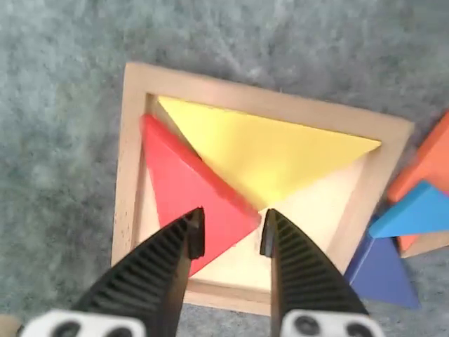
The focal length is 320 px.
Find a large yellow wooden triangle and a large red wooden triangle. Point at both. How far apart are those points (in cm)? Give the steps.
Large yellow wooden triangle: at (259, 150), depth ≈ 14.4 cm
Large red wooden triangle: at (186, 193), depth ≈ 15.2 cm
Gap in the image plane ≈ 4.0 cm
Depth gap = 15.2 - 14.4 = 0.8 cm
Total distance = √(gap in the image plane² + depth gap²) = √(4.0² + 0.8²) = 4.1 cm
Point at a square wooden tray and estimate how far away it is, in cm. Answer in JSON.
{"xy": [132, 176], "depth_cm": 15.4}
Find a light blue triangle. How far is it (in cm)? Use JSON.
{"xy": [414, 211], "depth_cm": 14.8}
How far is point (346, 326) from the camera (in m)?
0.07
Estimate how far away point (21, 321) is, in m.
0.21
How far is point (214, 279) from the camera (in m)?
0.18
